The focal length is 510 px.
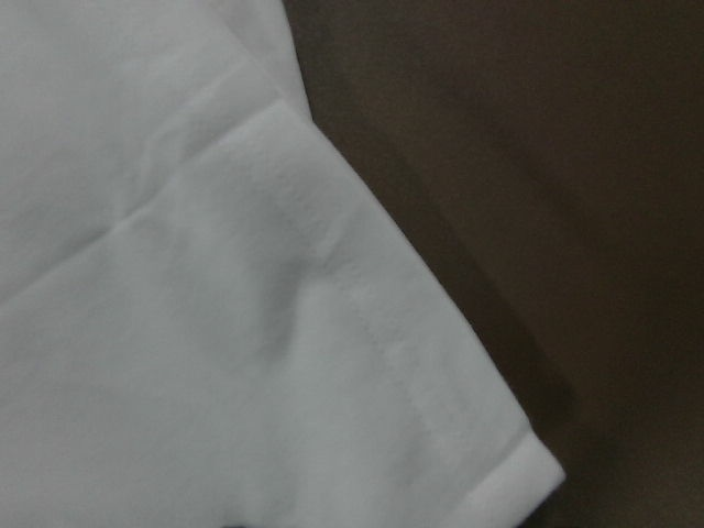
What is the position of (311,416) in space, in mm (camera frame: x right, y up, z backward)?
(-11, -41, -136)

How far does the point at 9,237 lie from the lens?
141mm

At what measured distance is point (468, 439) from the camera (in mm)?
135

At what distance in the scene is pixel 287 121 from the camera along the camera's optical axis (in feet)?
0.454

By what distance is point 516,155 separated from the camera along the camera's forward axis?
141mm

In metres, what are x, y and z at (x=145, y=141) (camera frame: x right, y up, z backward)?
(-0.057, 0.033, -0.139)

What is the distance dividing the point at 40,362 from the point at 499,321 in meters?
0.128

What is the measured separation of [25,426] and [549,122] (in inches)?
6.60

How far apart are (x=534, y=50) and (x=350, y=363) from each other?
10.0 centimetres

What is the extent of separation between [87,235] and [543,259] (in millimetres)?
126

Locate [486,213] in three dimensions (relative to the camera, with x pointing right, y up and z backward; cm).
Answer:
(3.7, 1.3, -14.1)

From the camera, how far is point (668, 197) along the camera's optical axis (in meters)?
0.140

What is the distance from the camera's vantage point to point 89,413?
0.139m

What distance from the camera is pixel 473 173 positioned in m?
0.142

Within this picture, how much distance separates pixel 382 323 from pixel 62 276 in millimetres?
89

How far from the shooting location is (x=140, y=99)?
139mm

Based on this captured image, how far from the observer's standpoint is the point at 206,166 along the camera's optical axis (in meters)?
0.139

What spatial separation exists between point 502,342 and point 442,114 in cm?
6.5
